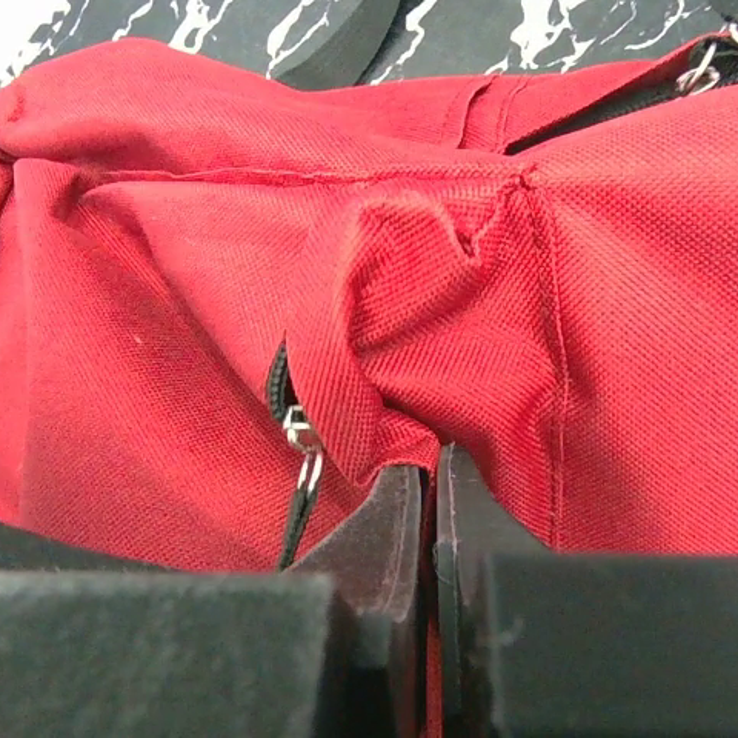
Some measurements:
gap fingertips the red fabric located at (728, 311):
71mm
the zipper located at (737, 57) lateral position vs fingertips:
72mm to the right
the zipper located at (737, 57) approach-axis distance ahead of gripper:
75mm
